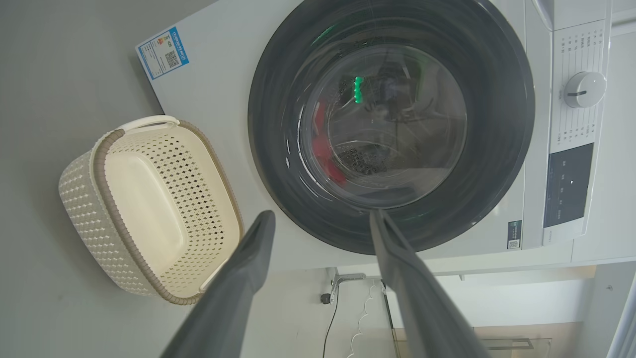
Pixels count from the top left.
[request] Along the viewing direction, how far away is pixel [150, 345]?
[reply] About 422 millimeters.
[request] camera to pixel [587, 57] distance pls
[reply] About 313 millimeters.
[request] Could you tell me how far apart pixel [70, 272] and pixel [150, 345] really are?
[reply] About 200 millimeters.
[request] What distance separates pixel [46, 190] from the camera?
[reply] About 320 millimeters.
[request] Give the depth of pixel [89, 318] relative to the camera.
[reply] About 341 millimeters.
